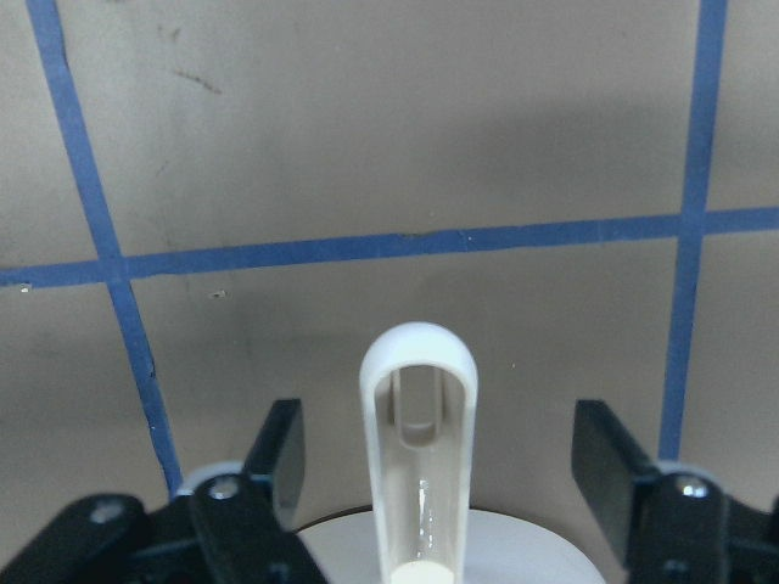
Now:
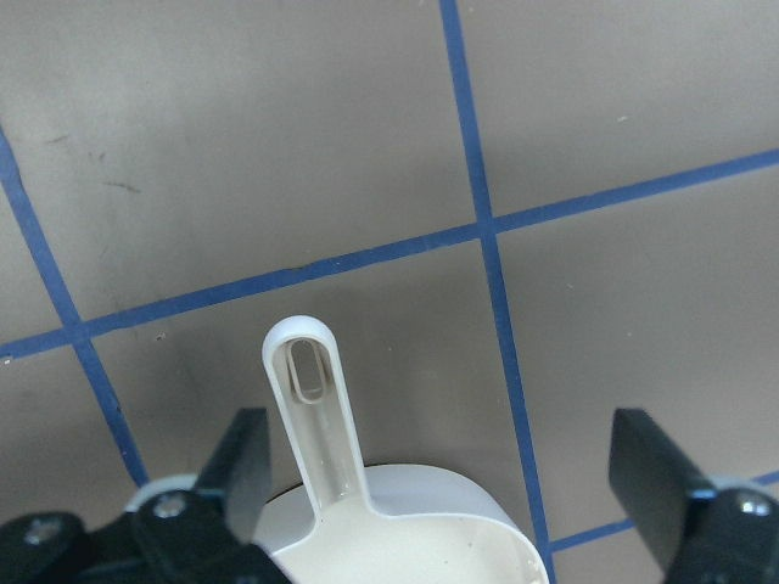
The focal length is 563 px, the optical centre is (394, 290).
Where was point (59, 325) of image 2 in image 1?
[93, 256]
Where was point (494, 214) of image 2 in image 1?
[709, 208]
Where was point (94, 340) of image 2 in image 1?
[134, 282]
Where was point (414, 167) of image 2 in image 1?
[610, 118]
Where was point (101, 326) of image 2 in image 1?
[146, 267]
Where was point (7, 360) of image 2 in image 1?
[25, 289]
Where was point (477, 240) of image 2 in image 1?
[674, 239]
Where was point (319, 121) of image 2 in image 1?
[488, 26]
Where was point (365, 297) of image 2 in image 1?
[497, 291]
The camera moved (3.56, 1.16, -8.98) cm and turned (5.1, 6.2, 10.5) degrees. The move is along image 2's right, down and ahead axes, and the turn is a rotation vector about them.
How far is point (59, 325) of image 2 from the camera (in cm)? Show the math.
Same point in image 1: (93, 256)
Lens distortion: small
Without the rotation = (93, 256) rotated by (-5.1, -6.2, -10.5) degrees = (12, 371)
Shift in x = 12 - 59 = -47 px
Pixels from centre = 12 - 394 = -382 px
Depth = (focal length * move right - pixels from centre * move ahead) / shift = (563 * 3.56 - (-382) * (-8.98)) / (-47) = (2004.28 - 3430.36) / (-47) = -1426.08 / (-47) = 30.3 cm
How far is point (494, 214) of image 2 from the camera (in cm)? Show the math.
Same point in image 1: (709, 208)
Lens distortion: small
Without the rotation = (709, 208) rotated by (-5.1, -6.2, -10.5) degrees = (616, 214)
Shift in x = 616 - 494 = 122 px
Pixels from centre = 616 - 394 = 222 px
Depth = (focal length * move right - pixels from centre * move ahead) / shift = (563 * 3.56 - 222 * (-8.98)) / 122 = (2004.28 - (-1993.56)) / 122 = 3997.84 / 122 = 32.8 cm
